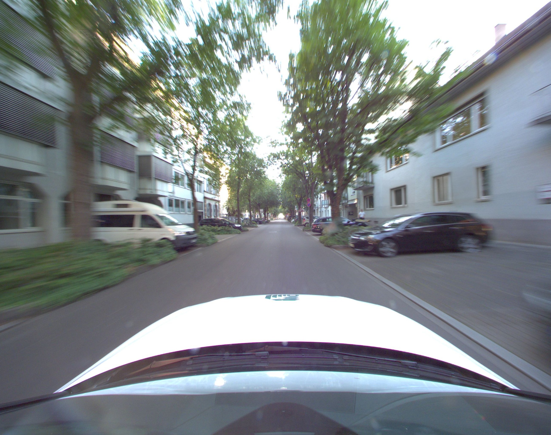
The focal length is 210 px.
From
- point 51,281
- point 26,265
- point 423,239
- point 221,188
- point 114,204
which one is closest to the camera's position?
point 51,281

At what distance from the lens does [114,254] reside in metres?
5.68

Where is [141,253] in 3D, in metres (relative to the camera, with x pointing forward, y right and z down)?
(6.73, -4.50, 1.19)

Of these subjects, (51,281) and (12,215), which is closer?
(51,281)

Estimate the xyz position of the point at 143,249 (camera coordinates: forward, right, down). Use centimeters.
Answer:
(671, -443, 107)

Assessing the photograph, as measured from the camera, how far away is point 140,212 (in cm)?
940

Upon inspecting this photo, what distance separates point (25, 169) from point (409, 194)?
1990 cm

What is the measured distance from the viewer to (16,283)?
395 cm

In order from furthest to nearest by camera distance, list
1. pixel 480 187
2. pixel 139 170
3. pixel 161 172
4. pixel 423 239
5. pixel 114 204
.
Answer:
pixel 161 172 → pixel 139 170 → pixel 480 187 → pixel 114 204 → pixel 423 239

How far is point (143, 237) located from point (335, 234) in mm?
8889

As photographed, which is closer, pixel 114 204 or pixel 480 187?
pixel 114 204

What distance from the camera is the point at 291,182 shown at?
28.6 meters

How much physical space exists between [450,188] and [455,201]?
2.77 meters

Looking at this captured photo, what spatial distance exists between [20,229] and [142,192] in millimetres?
7256

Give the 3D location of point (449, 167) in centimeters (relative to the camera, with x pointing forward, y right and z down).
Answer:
(1098, 906, -257)

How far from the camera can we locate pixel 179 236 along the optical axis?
9329 millimetres

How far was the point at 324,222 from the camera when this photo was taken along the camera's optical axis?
1619cm

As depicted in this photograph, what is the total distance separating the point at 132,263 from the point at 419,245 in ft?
29.8

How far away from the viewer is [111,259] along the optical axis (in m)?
5.34

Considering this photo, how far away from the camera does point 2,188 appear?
950 cm

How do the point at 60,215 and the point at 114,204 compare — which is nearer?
the point at 114,204

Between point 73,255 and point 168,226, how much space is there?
4202 millimetres

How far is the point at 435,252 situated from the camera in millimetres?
7378
